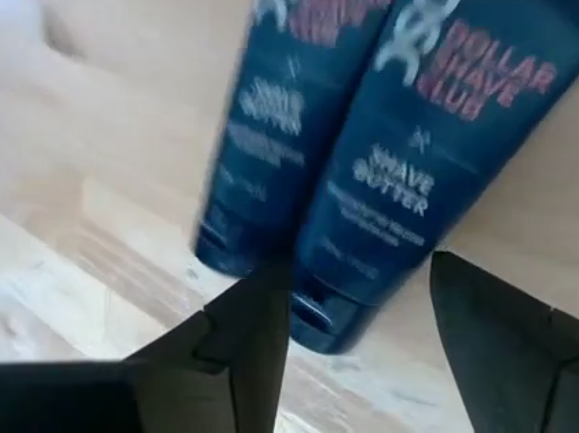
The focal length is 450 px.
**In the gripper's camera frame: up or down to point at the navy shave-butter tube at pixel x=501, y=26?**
Up.

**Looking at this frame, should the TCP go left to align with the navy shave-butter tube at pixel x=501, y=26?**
Nope.

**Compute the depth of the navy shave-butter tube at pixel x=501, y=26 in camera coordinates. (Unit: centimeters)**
~7.3 cm.

